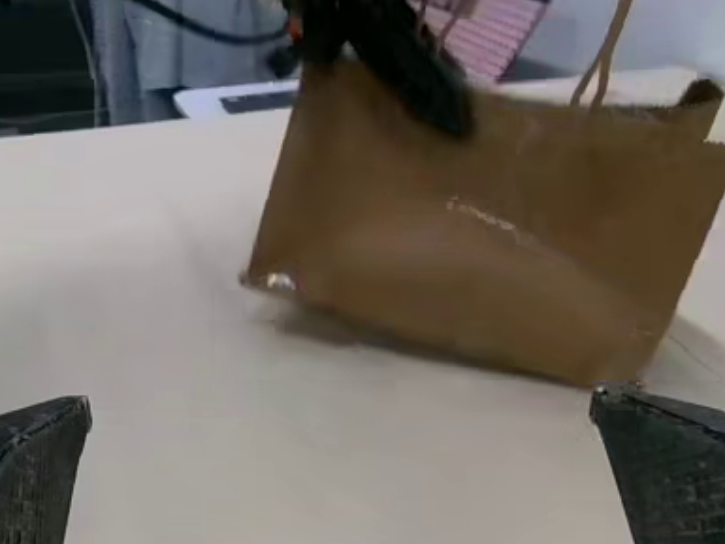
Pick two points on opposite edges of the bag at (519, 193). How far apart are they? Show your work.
Actual size ≈ 19.7 cm
Opposite edges: (290, 125), (700, 247)
Size in the image = √((700 − 290)² + (247 − 125)²) = 428 px
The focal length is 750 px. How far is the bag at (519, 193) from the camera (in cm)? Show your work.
Depth = focal length × actual size ÷ size in the image = 750 × 19.7 ÷ 428 = 34.5 cm
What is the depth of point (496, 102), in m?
0.34
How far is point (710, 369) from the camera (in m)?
0.37
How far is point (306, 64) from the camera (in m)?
0.35
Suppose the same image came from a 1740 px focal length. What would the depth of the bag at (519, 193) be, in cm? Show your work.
Depth = focal length × actual size ÷ size in the image = 1740 × 19.7 ÷ 428 = 80.1 cm
